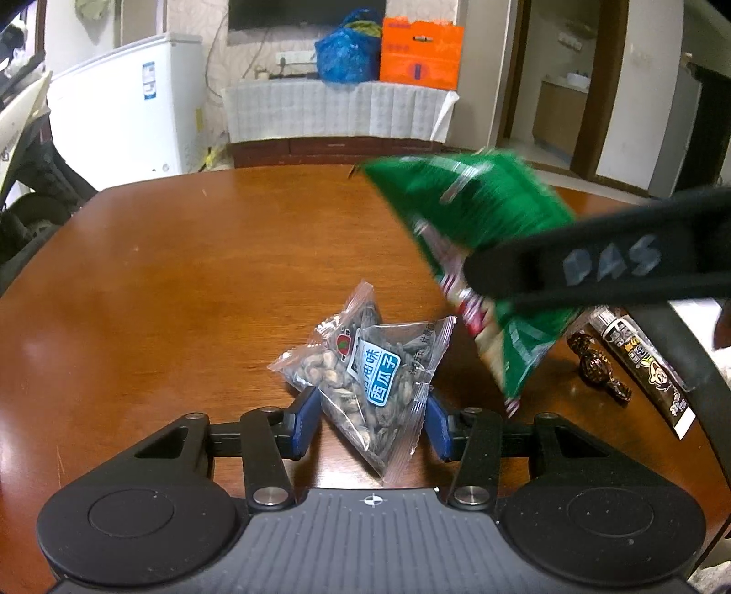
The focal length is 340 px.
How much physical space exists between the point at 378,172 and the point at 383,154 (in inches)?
71.03

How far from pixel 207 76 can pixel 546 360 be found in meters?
2.323

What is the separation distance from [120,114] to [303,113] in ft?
3.195

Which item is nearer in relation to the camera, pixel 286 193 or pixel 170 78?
pixel 286 193

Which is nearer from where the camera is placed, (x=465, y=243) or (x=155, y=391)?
(x=465, y=243)

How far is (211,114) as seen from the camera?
168.8 cm

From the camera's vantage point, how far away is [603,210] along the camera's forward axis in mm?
493

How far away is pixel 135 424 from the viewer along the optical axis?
158mm

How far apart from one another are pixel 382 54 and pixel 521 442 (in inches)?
73.48

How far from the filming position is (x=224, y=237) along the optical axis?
1.023 feet

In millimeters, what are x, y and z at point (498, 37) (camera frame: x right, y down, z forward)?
(802, -1802, 1542)

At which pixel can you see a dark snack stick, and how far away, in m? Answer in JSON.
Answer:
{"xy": [639, 356], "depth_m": 0.202}

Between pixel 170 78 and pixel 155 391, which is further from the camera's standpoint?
pixel 170 78

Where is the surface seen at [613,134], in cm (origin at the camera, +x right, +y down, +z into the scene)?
(198.2, -150.0, 199.9)

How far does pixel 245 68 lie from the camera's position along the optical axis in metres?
1.579

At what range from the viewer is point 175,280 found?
25.8 centimetres

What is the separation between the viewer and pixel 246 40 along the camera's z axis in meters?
1.448

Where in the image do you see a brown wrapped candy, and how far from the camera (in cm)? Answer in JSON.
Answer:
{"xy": [596, 368], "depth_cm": 20.2}

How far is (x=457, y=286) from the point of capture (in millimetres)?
152
